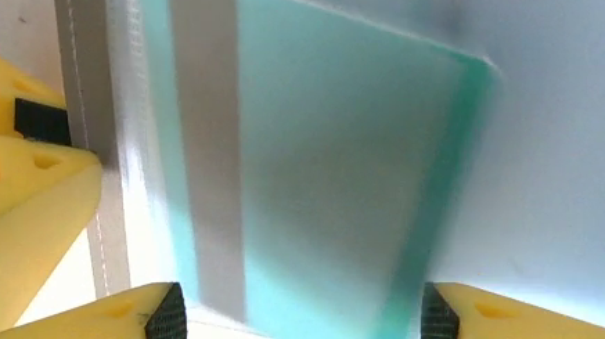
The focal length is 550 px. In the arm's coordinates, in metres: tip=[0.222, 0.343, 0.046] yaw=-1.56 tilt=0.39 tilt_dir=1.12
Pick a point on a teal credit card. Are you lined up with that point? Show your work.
Teal credit card: pixel (314, 140)
Going straight down, the gripper lands at: (341, 242)
Error right in the image ≈ -0.006 m
Error up in the image ≈ 0.023 m
Image right, in the arm's axes = (cos(yaw), sin(yaw)) = (cos(-1.56), sin(-1.56)) = (0.011, -1.000)
Image up, in the arm's axes = (-sin(yaw), cos(yaw)) = (1.000, 0.011)
Move = error right × image right + error up × image up = -0.006 × (0.011, -1.000) + 0.023 × (1.000, 0.011) = (0.023, 0.006) m
Goal = tip + move = (0.222, 0.343) + (0.023, 0.006) = (0.245, 0.349) m
Length of the move = √(0.023² + 0.006²) = 0.024 m
Lined up (within 0.02 m)? 0.024 ≥ 0.02, so no
